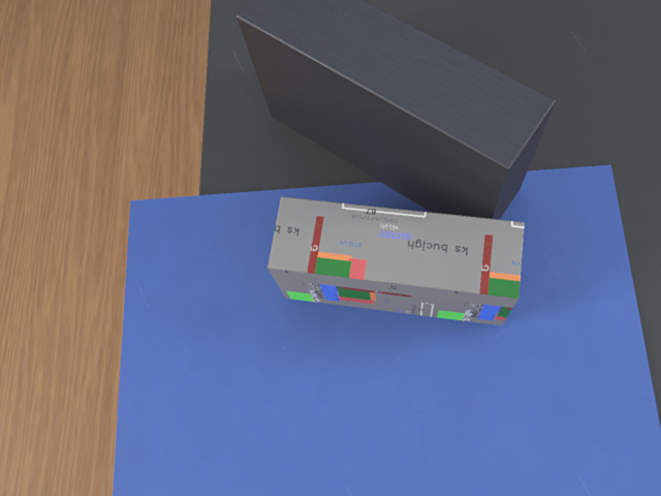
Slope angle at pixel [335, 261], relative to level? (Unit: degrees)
0
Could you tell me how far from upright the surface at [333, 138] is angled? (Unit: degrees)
0
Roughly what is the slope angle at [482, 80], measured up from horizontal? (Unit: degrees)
0
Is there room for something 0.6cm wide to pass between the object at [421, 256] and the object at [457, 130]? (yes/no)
yes
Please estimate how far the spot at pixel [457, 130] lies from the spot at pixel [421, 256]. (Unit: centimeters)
9.5
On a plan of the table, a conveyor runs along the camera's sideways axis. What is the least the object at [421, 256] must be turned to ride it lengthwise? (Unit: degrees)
9
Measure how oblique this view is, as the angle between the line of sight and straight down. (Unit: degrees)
20
